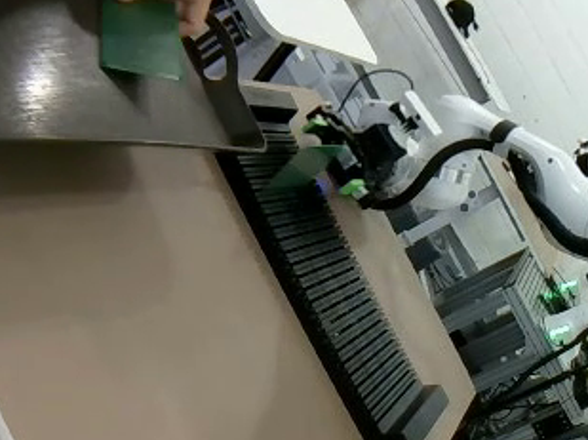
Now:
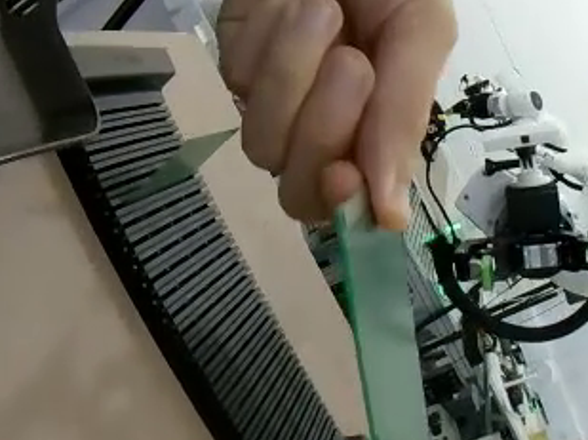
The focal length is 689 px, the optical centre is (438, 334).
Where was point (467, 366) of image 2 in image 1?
[576, 407]
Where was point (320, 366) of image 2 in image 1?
[411, 339]
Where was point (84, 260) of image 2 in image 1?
[233, 220]
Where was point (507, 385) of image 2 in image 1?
out of view
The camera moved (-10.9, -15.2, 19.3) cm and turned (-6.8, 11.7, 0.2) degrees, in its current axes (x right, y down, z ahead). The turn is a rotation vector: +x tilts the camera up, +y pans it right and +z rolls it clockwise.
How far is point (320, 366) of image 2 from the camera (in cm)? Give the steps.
Match in image 1: (411, 339)
Lens distortion: small
Corrected for the turn = (411, 339) rotated by (6.8, -11.7, -0.2) degrees = (266, 256)
Shift in y = 256 − 366 = -110 px
Pixels from centre = 256 − 334 = -78 px
Depth = (focal length × move down − pixels from centre × move ahead) ÷ shift = (689 × (-15.2) − (-78) × 19.3) ÷ (-110) = (-10472.8 − (-1505.4)) ÷ (-110) = -8967.4 ÷ (-110) = 81.5 cm
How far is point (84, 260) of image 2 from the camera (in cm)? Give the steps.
Match in image 1: (233, 220)
Lens distortion: too large to triangulate
Depth ≈ 45.0 cm
